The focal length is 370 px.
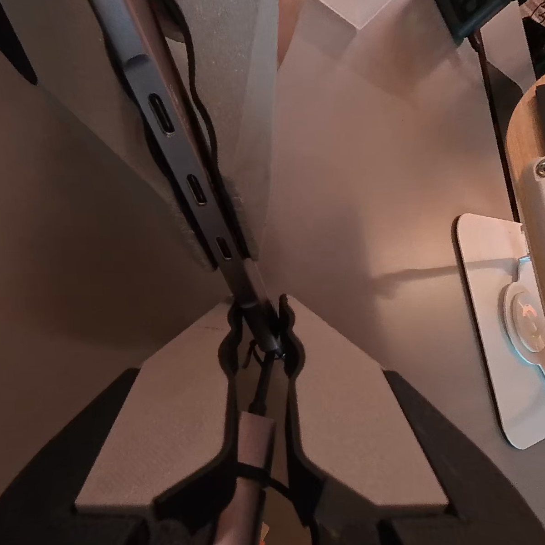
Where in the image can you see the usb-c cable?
(259, 393)

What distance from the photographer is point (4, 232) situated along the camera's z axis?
0.510 ft

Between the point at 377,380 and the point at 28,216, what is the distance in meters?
0.16

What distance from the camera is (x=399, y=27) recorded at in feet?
1.36

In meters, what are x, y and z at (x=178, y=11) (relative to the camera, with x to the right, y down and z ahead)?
(-0.022, -0.059, 0.098)

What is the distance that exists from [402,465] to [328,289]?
184mm

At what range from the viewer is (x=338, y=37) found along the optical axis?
348mm

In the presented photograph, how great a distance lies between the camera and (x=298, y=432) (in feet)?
0.24

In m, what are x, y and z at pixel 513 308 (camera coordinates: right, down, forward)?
(0.235, 0.040, 0.363)

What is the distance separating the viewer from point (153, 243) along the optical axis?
0.625ft

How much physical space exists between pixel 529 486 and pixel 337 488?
1.202 feet

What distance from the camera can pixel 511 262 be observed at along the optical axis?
0.40 metres

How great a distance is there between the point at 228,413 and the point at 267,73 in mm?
83

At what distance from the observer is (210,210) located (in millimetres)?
103

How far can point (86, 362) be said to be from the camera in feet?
0.50
